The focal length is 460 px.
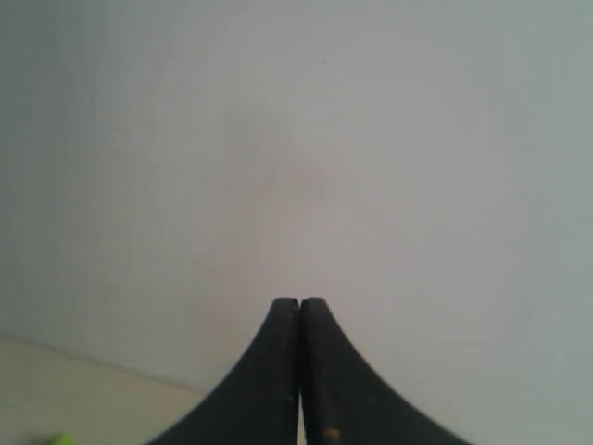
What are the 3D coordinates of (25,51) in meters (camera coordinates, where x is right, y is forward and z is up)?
(-0.349, 0.596, 0.198)

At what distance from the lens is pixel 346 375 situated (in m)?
0.08

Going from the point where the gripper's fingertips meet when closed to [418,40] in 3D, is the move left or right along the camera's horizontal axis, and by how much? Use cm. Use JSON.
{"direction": "right", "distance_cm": 13.0}

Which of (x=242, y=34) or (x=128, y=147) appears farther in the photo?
(x=128, y=147)

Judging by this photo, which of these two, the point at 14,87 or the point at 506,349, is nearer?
the point at 506,349

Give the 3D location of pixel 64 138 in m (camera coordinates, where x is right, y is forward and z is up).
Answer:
(-0.312, 0.623, 0.090)

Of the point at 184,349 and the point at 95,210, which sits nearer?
the point at 95,210

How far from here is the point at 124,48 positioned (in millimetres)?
565

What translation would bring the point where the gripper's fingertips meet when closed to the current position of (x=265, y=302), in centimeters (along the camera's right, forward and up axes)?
(-4.3, 51.3, -10.2)

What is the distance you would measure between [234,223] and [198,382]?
277mm

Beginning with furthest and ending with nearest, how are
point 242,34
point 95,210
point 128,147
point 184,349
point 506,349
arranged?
point 184,349, point 95,210, point 128,147, point 506,349, point 242,34

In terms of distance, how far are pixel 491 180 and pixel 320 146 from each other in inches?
7.71

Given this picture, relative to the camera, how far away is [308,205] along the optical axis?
571 millimetres

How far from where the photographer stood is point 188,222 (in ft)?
2.04

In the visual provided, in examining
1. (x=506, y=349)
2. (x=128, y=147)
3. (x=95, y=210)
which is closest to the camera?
(x=506, y=349)

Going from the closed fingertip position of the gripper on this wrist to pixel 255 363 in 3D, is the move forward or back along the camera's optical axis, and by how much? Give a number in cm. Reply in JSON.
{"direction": "back", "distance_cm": 3.6}

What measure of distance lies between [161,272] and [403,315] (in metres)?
0.34

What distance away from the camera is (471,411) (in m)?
0.60

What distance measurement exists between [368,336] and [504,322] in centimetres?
16.7

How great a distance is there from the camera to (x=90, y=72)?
58.5cm

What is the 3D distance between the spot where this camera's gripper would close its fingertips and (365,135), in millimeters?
432

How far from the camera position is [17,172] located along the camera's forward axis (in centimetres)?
65.9

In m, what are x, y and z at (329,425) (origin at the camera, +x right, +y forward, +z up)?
(0.005, 0.065, -0.031)

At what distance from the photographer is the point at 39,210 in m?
0.67

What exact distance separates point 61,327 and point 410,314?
0.54 metres

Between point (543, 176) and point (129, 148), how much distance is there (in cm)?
50.0

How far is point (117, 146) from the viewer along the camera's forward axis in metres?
0.61
